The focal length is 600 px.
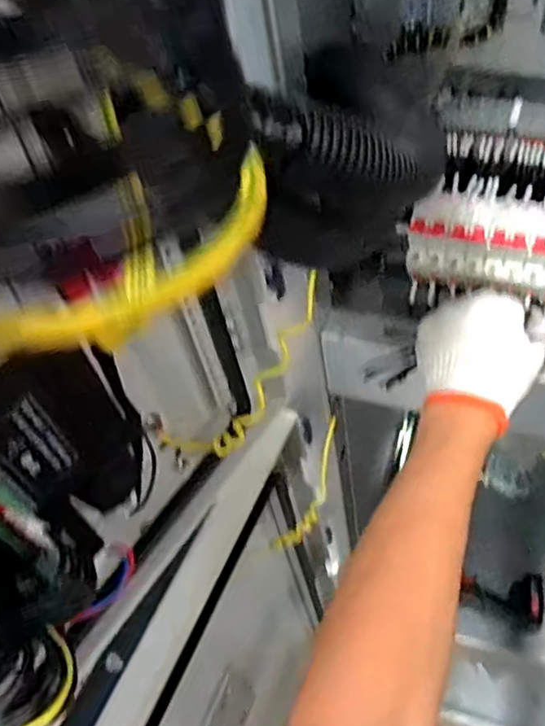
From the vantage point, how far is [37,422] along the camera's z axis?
309 millimetres

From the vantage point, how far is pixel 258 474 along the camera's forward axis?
55.9 centimetres

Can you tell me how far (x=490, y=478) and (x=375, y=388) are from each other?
2.779ft

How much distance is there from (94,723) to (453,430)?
323 millimetres

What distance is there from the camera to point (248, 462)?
1.806ft

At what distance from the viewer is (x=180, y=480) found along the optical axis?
1.581 feet

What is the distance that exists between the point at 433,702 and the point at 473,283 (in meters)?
0.348

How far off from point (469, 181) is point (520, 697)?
169.6cm

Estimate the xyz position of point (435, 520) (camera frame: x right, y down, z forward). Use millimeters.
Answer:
(110, 105, 388)

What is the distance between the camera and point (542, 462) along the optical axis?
1.201m

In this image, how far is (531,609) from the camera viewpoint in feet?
3.446

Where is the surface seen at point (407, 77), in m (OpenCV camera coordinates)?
(0.147, -0.303, 0.617)

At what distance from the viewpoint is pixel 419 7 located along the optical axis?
593 mm

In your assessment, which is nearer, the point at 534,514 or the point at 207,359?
the point at 207,359

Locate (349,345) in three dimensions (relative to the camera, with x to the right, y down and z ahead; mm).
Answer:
(73, -15, 534)

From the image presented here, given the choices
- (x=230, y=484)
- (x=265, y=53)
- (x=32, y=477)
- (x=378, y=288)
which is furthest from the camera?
(x=378, y=288)

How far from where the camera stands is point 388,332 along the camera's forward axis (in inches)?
20.69

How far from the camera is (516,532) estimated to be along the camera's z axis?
1.228m

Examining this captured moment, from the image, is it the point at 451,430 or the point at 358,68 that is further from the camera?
the point at 358,68

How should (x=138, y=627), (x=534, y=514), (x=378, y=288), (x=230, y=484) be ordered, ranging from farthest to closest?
(x=534, y=514)
(x=378, y=288)
(x=230, y=484)
(x=138, y=627)

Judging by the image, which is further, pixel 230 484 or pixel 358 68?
pixel 358 68

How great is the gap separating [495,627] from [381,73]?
100.1 centimetres

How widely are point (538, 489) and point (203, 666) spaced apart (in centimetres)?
82.2
